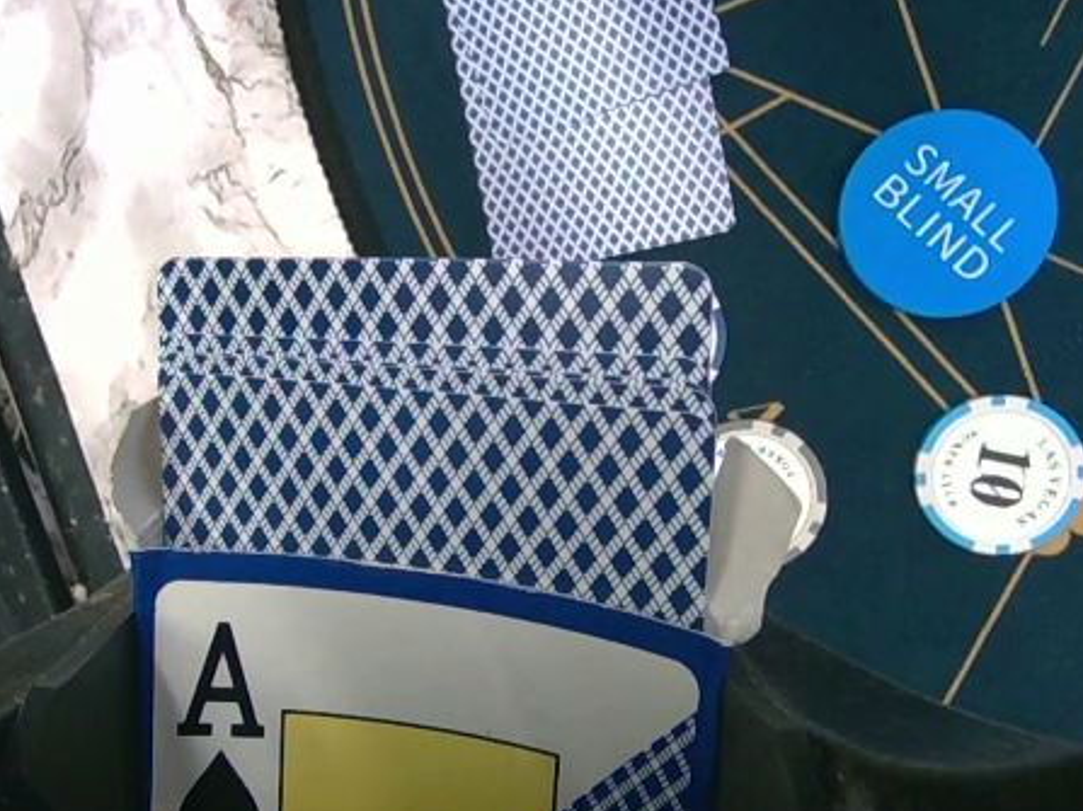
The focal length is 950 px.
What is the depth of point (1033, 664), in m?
0.239
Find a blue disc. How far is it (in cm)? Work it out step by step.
Position in the image: (950, 211)
Endpoints: (872, 290), (1024, 138)
Apparent span = sqrt((1024 - 872)^2 + (290 - 138)^2) = 215 px
True span ≈ 5.0 cm
Distance from the camera = focal length * true span / apparent span = 950 * 5.0 / 215 = 22.1 cm
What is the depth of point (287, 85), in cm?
26.6
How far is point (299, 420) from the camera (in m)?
0.103
